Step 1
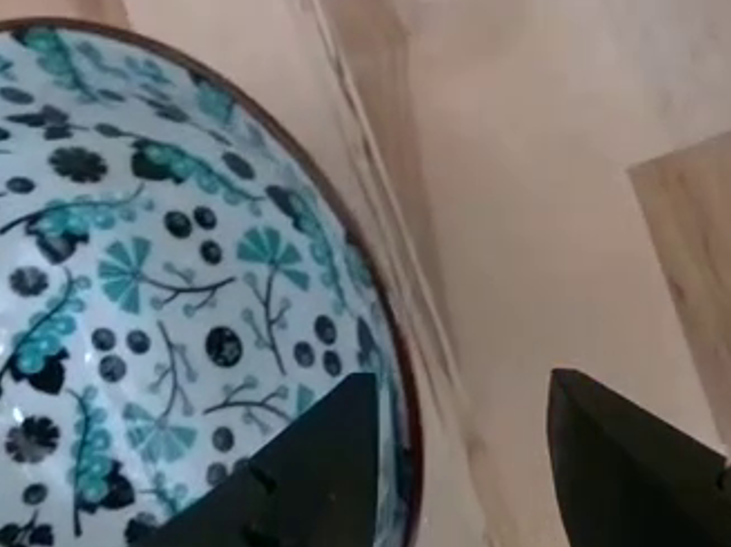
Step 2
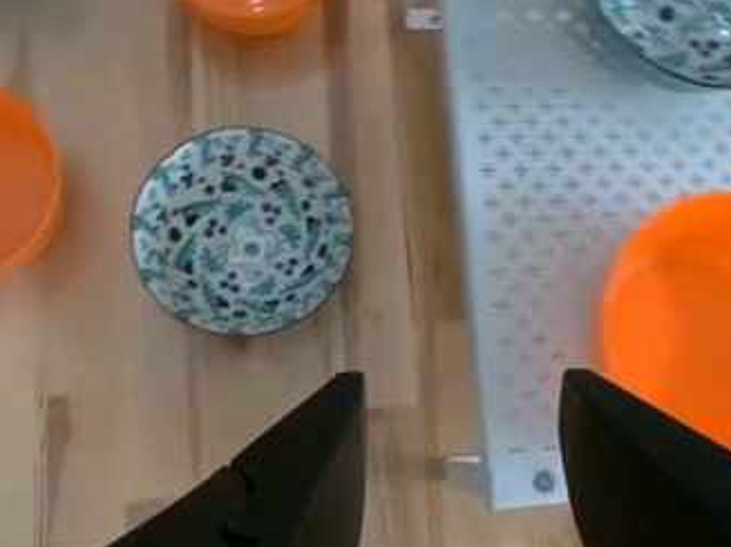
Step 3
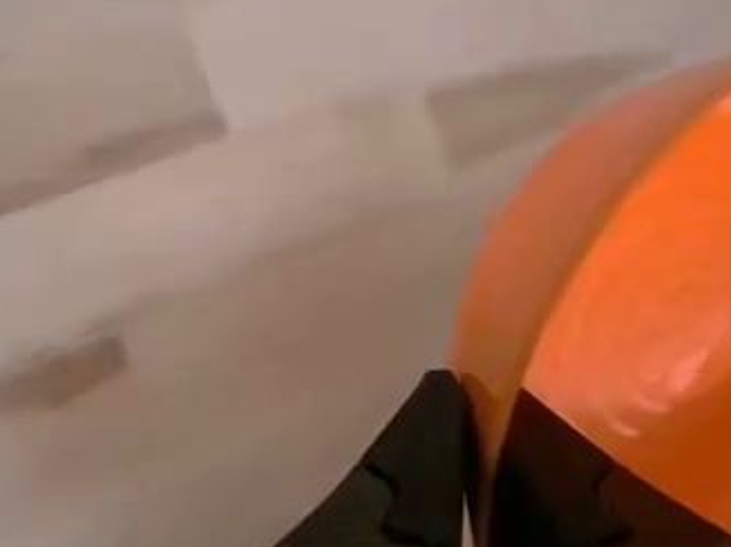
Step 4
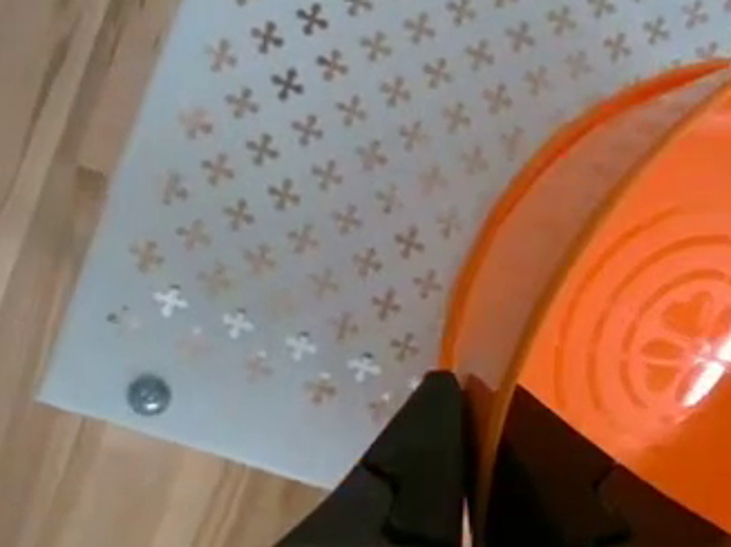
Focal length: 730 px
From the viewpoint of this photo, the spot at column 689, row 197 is 13 centimeters away.
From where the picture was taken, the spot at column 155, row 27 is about 30 centimeters away.
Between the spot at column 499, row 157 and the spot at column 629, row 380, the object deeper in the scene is the spot at column 499, row 157.
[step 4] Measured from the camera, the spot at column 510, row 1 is 17 centimeters away.
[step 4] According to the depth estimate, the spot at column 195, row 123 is 17 centimeters from the camera.
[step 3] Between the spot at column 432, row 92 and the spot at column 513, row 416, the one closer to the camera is the spot at column 513, row 416.
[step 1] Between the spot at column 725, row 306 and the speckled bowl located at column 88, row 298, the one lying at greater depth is the speckled bowl located at column 88, row 298.
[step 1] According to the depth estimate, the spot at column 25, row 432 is 16 centimeters from the camera.
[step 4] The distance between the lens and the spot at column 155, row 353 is 17 centimeters.
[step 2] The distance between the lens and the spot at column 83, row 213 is 46 centimeters.
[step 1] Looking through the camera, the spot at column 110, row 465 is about 16 centimeters away.
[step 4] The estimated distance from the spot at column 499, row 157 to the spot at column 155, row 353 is 9 centimeters.
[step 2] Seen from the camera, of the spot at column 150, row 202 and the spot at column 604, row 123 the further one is the spot at column 150, row 202.
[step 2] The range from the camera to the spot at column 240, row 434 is 44 centimeters.
